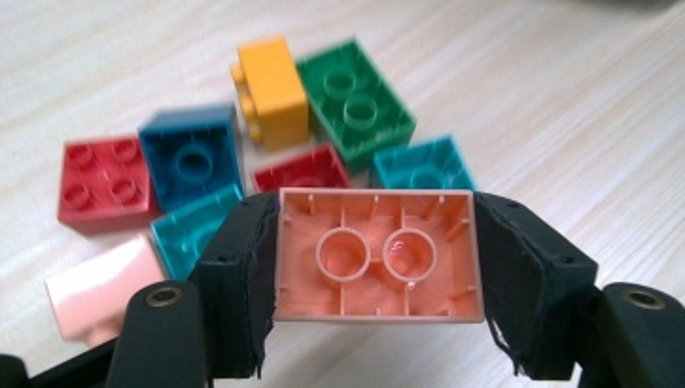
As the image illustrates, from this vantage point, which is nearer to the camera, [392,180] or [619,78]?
[392,180]

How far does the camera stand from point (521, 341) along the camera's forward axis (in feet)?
0.26

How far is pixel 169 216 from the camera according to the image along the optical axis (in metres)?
0.14

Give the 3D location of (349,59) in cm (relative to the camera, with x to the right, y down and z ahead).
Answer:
(0.3, -5.6, 17.4)

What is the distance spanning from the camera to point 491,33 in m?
0.21

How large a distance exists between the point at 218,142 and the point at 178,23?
3.50 inches

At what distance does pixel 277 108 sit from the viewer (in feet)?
0.49

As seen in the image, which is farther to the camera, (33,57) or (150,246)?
(33,57)

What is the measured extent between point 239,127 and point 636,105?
18.6 cm

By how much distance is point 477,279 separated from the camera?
0.09 meters

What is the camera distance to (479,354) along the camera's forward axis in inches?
5.78

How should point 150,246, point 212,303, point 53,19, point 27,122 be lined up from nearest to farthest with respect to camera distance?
point 212,303 < point 150,246 < point 27,122 < point 53,19

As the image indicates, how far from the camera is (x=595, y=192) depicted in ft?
0.58

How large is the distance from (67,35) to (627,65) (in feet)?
0.90

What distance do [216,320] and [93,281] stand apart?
69 mm

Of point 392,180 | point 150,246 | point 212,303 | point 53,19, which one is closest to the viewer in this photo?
point 212,303

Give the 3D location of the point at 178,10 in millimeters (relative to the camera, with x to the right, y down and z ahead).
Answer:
(-82, -92, 206)

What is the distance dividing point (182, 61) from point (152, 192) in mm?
77

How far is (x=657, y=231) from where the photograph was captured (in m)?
0.17

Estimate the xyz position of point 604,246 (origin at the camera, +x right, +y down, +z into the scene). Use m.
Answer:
(0.107, 0.022, 0.166)

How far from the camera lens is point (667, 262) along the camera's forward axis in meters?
0.17

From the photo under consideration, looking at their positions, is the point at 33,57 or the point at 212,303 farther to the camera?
the point at 33,57

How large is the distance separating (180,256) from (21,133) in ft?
0.33
